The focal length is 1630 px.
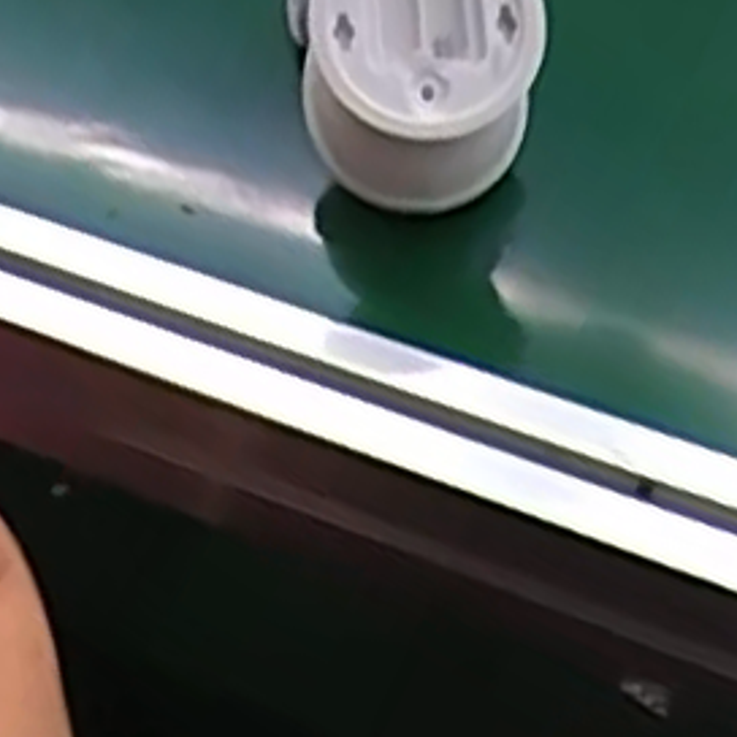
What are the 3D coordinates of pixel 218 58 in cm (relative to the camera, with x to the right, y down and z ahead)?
(-9.5, -19.4, 104.9)

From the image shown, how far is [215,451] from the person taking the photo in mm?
452

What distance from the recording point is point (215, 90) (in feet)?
3.596

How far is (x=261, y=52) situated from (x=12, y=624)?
722mm

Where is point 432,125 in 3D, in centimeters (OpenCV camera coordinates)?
(1.7, -6.4, 44.1)

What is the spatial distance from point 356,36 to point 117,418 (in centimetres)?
12.5

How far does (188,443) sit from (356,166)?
9.4 centimetres

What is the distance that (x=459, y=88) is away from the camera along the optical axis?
45.0 centimetres

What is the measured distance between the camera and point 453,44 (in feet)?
1.490

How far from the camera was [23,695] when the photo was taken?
370 millimetres

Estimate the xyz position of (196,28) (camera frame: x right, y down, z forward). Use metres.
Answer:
(-0.109, -0.214, 1.057)

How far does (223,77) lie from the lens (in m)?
1.066

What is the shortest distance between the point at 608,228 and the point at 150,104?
1.096 ft

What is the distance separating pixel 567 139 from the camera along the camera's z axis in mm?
960

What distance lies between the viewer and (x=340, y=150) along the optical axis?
48.0 centimetres

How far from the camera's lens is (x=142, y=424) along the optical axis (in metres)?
0.461
